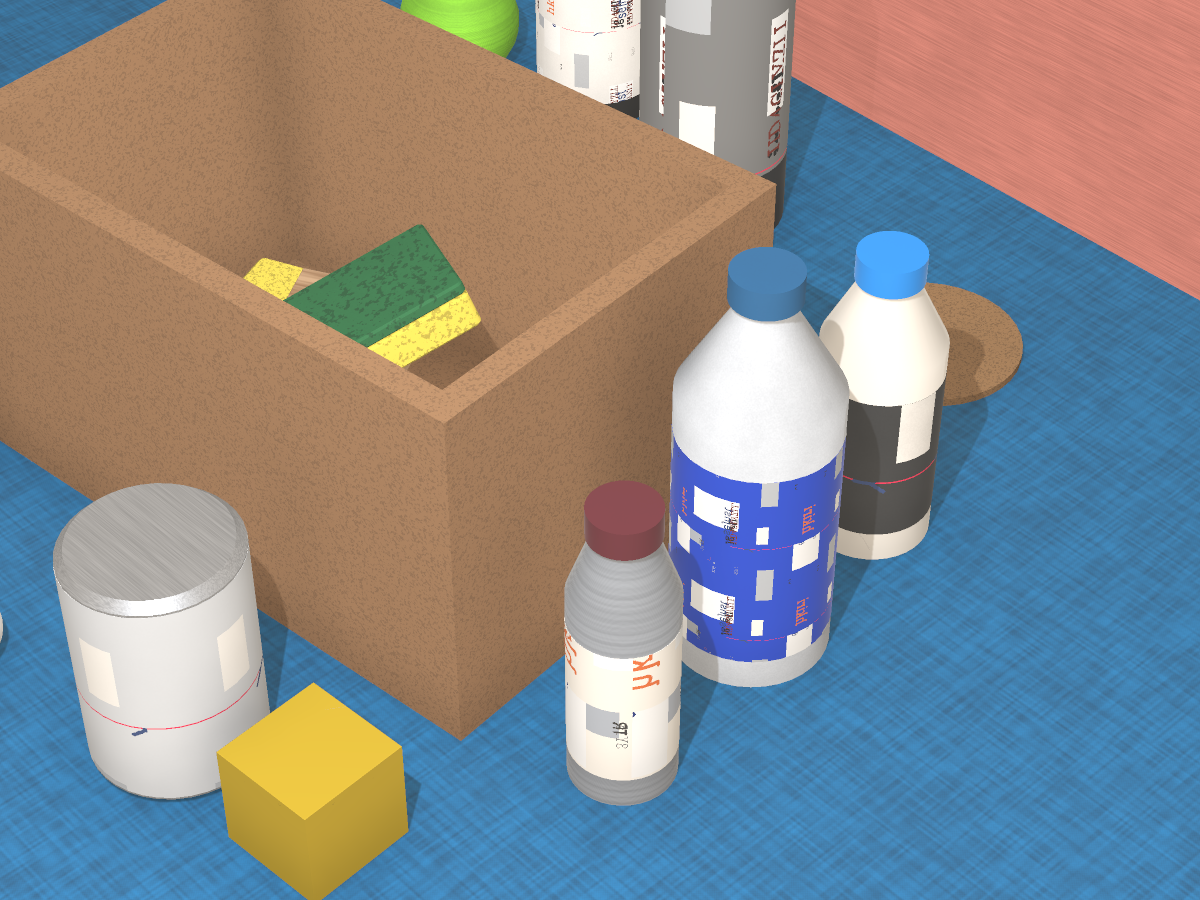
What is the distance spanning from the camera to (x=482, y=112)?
1104mm

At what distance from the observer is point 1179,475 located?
3.751 feet

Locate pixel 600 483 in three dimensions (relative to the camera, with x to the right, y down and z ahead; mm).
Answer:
(0, 14, 1017)

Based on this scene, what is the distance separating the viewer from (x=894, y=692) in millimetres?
1040

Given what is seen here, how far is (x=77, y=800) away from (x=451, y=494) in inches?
8.12

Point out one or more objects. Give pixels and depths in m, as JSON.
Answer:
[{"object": "can", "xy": [161, 635], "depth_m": 0.931}, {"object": "cube", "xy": [313, 792], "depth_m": 0.932}]

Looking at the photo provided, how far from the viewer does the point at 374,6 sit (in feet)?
3.706

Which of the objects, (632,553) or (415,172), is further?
(415,172)

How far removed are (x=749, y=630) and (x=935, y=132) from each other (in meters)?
0.628

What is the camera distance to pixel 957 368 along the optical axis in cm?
119.6

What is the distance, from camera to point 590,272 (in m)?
1.111

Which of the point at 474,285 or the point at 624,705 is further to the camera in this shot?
the point at 474,285

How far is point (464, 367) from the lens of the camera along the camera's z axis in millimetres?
1198

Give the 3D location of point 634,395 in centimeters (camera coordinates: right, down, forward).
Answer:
(1.4, -2.2, 100.7)

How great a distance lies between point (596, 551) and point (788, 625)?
13.5cm

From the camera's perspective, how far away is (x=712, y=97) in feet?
3.989

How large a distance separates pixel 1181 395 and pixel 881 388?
219 millimetres

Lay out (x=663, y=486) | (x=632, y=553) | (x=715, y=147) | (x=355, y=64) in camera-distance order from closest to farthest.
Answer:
(x=632, y=553), (x=663, y=486), (x=355, y=64), (x=715, y=147)
